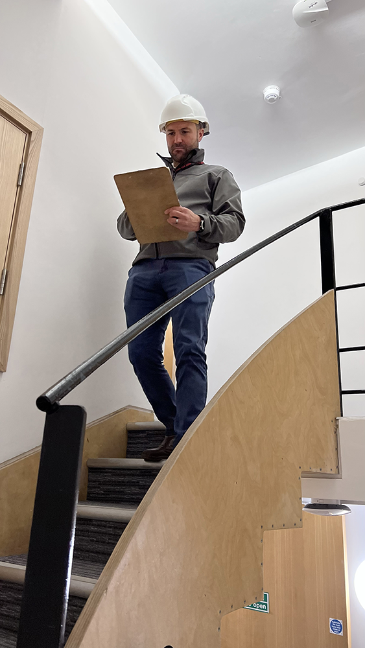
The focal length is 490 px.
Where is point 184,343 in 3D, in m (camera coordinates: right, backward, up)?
(0.01, -1.73, -0.07)

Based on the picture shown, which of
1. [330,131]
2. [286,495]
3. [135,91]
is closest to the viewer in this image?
[286,495]

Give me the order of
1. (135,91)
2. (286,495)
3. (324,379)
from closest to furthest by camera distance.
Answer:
(286,495), (324,379), (135,91)

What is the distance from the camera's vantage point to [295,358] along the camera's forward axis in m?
1.69

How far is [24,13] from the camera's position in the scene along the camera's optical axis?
2055mm

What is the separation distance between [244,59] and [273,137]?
0.76 meters

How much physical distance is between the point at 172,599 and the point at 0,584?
26.2 inches

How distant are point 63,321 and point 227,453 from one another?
3.65ft

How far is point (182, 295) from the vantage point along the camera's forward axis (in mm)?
1234

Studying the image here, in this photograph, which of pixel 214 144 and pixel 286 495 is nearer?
pixel 286 495

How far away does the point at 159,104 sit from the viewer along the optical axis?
119 inches

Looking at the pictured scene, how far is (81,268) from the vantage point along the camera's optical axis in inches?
88.0

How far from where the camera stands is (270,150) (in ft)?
12.6

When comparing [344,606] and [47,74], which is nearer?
[47,74]

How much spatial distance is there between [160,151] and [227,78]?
715mm

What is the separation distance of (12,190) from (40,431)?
958 millimetres

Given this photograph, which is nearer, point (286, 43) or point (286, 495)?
point (286, 495)

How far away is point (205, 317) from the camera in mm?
1821

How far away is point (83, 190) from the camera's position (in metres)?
2.30

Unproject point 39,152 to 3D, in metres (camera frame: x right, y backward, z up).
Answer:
(-0.61, -2.06, 0.73)

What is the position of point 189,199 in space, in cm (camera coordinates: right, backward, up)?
(3, -202, 52)

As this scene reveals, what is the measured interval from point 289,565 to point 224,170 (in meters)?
3.61

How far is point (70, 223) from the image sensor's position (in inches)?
86.7
